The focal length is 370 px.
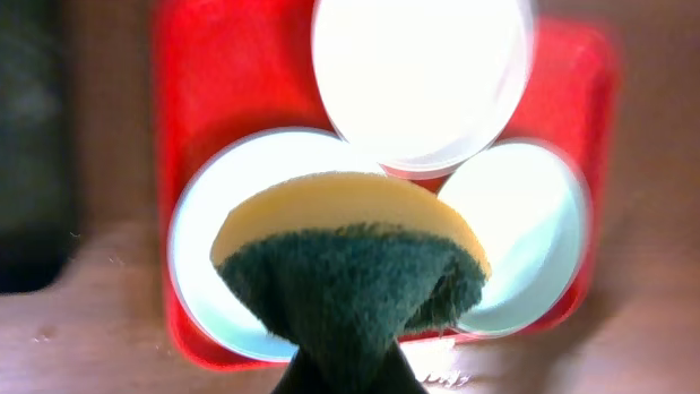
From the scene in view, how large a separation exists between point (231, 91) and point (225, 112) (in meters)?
0.017

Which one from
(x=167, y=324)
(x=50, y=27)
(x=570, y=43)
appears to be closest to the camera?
(x=50, y=27)

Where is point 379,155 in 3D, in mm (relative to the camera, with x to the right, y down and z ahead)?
(26, -36, 321)

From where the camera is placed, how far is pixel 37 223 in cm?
26.5

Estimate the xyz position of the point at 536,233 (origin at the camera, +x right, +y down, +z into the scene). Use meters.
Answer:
(0.201, 0.040, 0.392)

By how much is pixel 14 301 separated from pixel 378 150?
0.982 ft

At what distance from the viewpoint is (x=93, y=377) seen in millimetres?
291

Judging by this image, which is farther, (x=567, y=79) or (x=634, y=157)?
(x=634, y=157)

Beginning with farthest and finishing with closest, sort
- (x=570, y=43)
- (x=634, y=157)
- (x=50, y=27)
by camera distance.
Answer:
(x=634, y=157)
(x=570, y=43)
(x=50, y=27)

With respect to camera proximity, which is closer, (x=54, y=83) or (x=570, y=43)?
(x=54, y=83)

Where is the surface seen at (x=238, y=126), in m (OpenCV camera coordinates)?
(-0.089, -0.056, 0.293)

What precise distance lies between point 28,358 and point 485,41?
44.6cm

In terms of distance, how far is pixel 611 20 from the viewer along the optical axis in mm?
385

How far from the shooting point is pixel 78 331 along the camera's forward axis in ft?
0.928

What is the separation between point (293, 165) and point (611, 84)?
0.358 metres

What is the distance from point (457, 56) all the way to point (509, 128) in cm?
9.5

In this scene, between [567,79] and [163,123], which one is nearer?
[163,123]

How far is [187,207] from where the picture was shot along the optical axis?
0.277 m

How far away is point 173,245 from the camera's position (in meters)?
0.282

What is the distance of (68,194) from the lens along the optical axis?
26.8cm

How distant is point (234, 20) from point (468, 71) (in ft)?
0.665

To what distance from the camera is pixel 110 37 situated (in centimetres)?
26.2

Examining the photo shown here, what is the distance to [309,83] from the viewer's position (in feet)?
0.997
